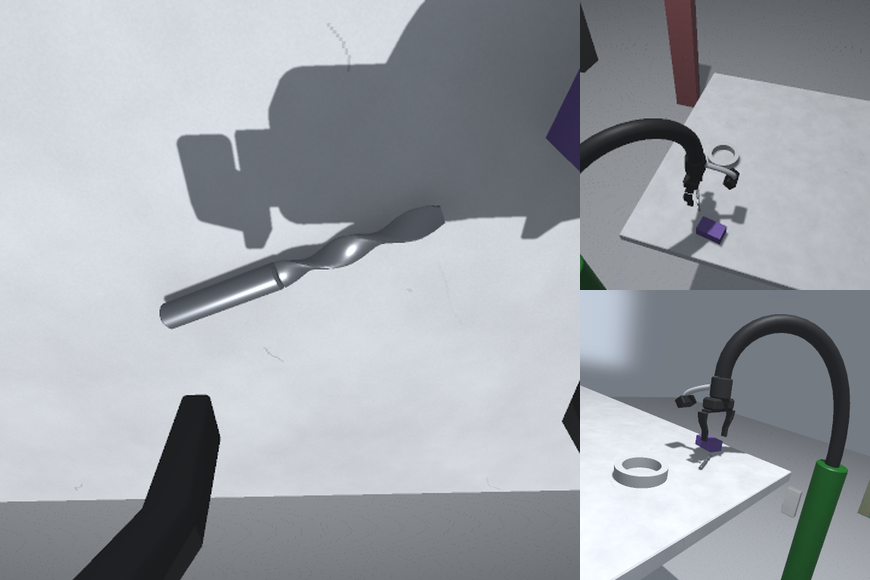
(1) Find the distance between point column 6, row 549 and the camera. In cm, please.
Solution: 234.5 cm
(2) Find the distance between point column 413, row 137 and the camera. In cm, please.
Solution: 12.5 cm
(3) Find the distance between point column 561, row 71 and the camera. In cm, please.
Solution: 11.2 cm
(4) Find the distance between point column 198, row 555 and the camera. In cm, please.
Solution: 239.8 cm
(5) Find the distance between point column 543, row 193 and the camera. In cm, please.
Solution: 13.4 cm
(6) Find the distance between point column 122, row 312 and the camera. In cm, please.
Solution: 17.0 cm
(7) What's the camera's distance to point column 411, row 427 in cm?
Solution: 21.2 cm
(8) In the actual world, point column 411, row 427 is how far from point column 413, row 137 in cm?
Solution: 13.9 cm
